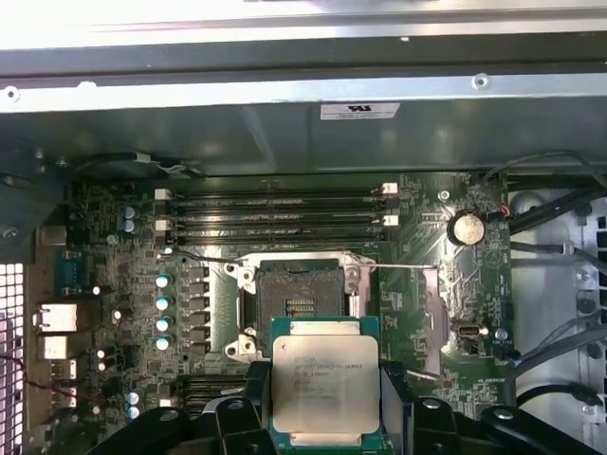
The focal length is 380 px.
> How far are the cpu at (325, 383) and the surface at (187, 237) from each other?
Roughly 14.8 centimetres
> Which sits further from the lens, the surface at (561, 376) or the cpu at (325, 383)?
The surface at (561, 376)
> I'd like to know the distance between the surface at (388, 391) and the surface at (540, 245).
Roughly 19.7 centimetres
